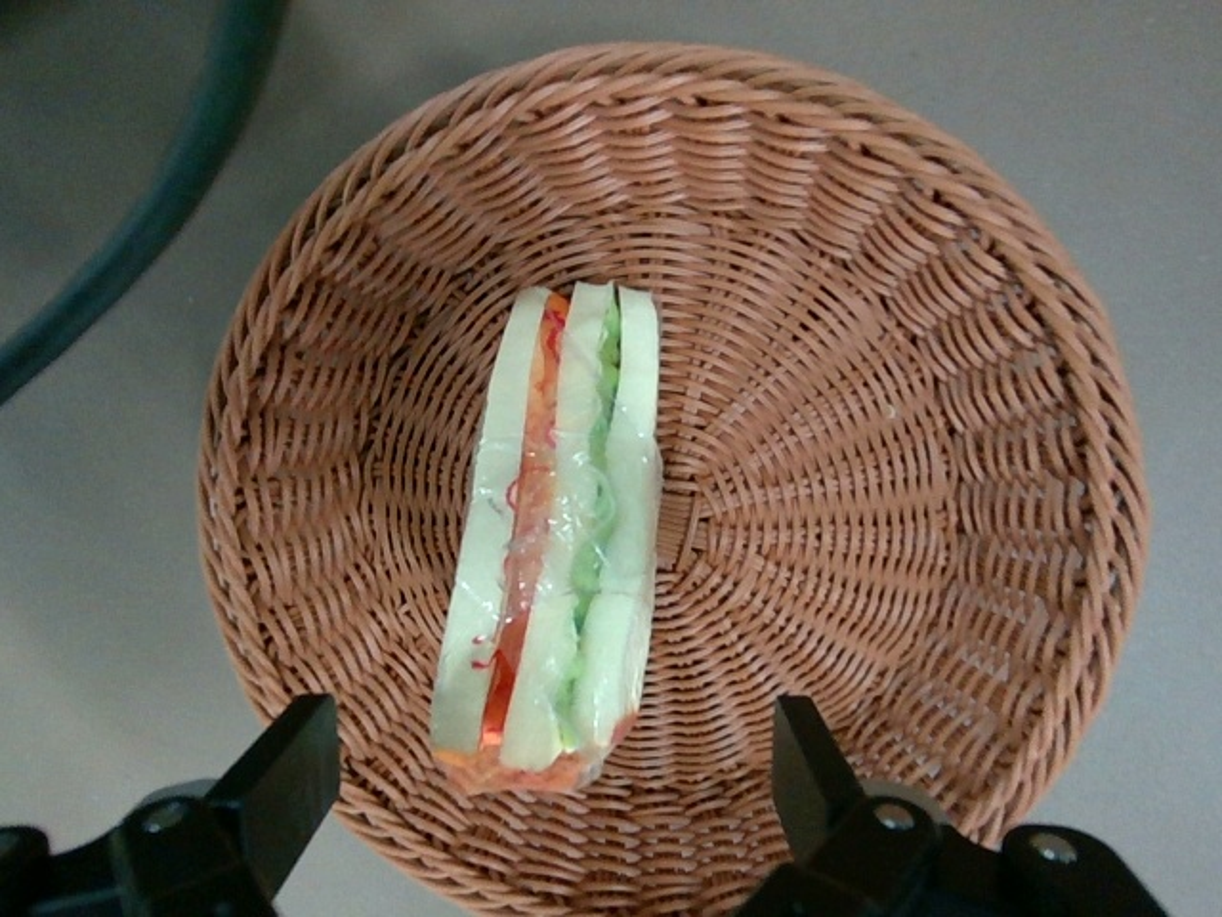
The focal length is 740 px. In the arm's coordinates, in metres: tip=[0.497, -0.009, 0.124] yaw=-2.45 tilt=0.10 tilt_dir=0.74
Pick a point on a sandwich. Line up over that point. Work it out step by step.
Sandwich: pixel (554, 547)
Where the gripper would land: (564, 695)
Offset right in the image ≈ -0.005 m
Offset up in the image ≈ 0.028 m
Image right, in the arm's axes = (cos(yaw), sin(yaw)) = (cos(-2.45), sin(-2.45)) = (-0.770, -0.638)
Image up, in the arm's axes = (-sin(yaw), cos(yaw)) = (0.638, -0.770)
Move = offset right * image right + offset up * image up = -0.005 * (-0.770, -0.638) + 0.028 * (0.638, -0.770) = (0.022, -0.018) m
Goal = tip + move = (0.497, -0.009) + (0.022, -0.018) = (0.519, -0.027) m
Distance to move = sqrt(0.022^2 + (-0.018)^2) = 0.028 m
Already lined up (within 0.02 m)? 0.028 >= 0.02, so no
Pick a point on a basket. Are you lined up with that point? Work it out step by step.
Basket: pixel (919, 287)
Where the gripper would land: (564, 695)
Offset right in the image ≈ 0.100 m
Offset up in the image ≈ 0.095 m
Image right, in the arm's axes = (cos(yaw), sin(yaw)) = (cos(-2.45), sin(-2.45)) = (-0.770, -0.638)
Image up, in the arm's axes = (-sin(yaw), cos(yaw)) = (0.638, -0.770)
Move = offset right * image right + offset up * image up = 0.100 * (-0.770, -0.638) + 0.095 * (0.638, -0.770) = (-0.016, -0.137) m
Goal = tip + move = (0.497, -0.009) + (-0.016, -0.137) = (0.481, -0.146) m
Distance to move = sqrt((-0.016)^2 + (-0.137)^2) = 0.138 m
Lined up (within 0.02 m)? 0.138 >= 0.02, so no
